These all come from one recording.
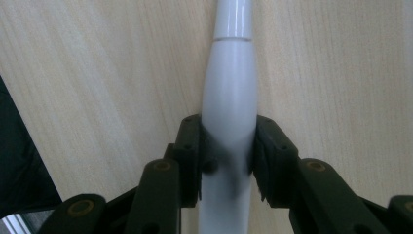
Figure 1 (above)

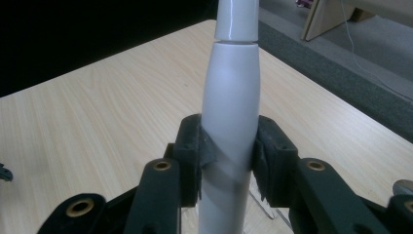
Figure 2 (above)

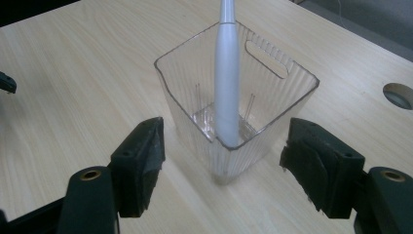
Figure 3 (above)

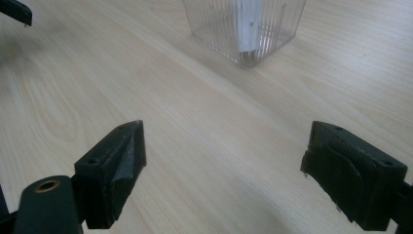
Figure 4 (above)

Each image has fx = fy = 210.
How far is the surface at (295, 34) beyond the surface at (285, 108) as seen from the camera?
50 mm
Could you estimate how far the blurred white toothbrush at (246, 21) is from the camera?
174 mm
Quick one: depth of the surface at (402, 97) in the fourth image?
179 mm
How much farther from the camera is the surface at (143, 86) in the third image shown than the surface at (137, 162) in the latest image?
217 mm
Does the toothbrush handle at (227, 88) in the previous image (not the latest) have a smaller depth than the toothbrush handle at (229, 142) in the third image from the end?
no
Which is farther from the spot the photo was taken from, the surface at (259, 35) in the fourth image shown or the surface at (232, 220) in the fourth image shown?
the surface at (259, 35) in the fourth image shown
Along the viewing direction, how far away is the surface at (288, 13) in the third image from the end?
1886 mm
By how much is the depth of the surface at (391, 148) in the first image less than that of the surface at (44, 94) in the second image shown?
295 mm
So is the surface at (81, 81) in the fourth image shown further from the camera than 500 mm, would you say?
no
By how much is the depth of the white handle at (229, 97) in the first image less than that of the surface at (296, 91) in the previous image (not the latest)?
102 mm
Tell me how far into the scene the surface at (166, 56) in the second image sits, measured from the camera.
476 mm
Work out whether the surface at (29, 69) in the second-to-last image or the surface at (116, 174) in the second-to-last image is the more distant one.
the surface at (29, 69) in the second-to-last image
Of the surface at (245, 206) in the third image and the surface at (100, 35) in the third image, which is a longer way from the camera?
the surface at (100, 35) in the third image
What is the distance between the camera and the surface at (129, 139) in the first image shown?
112 mm
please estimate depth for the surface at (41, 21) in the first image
95 mm
